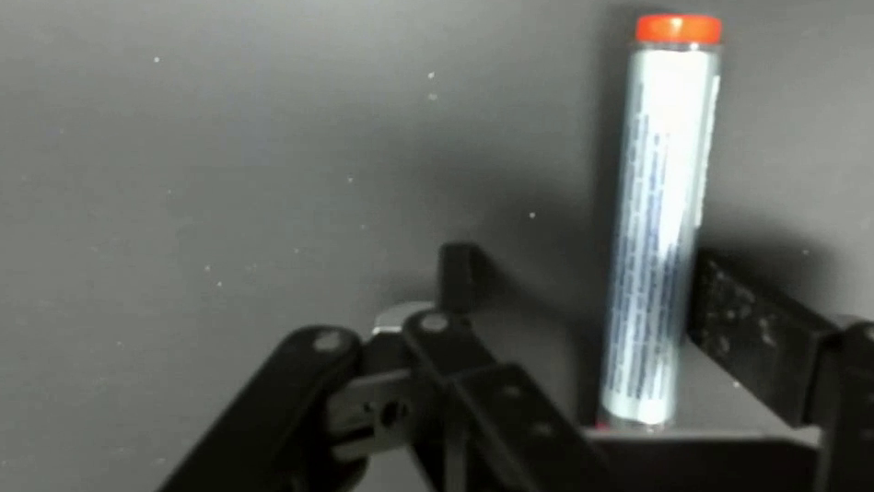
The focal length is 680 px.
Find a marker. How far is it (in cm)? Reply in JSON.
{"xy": [660, 239], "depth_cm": 14.7}
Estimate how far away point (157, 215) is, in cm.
17.4
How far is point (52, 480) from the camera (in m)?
0.193
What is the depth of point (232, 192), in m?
0.171
